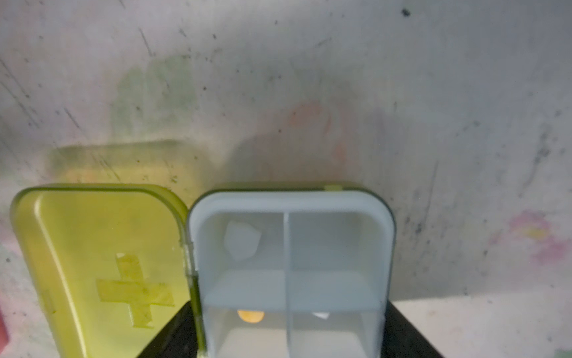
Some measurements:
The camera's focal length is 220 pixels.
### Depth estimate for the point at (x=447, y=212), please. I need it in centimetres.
9.0 cm

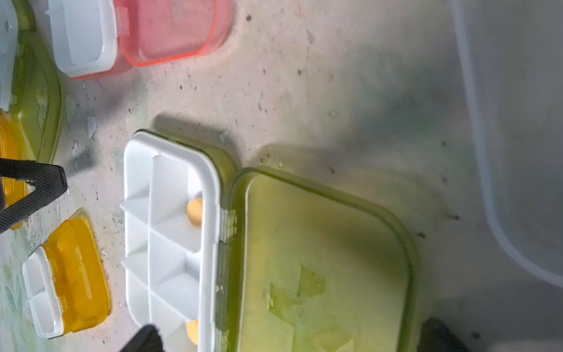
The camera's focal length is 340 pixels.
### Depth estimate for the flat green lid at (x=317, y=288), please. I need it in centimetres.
12.3 cm

